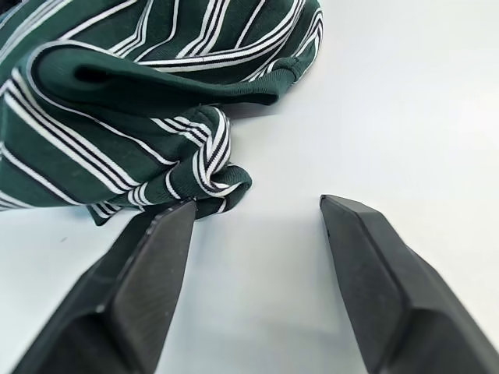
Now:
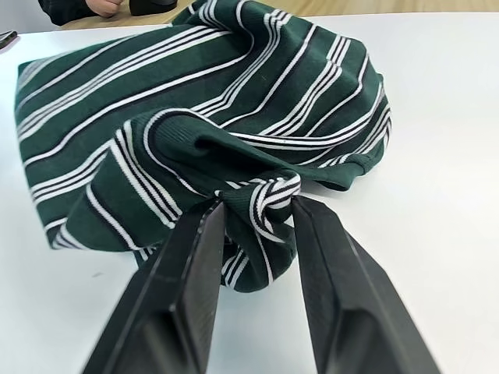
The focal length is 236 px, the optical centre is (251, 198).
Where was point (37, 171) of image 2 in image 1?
out of view
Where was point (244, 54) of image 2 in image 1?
out of view
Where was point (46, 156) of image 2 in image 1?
out of view
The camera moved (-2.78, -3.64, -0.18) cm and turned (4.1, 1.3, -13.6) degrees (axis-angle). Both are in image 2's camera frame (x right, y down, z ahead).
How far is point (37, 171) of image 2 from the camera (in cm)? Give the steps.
Same point in image 1: out of view, so can't triangulate
Depth by eye: about 14.1 cm
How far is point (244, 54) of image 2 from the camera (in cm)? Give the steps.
Same point in image 1: out of view, so can't triangulate
Depth by eye: about 15.7 cm
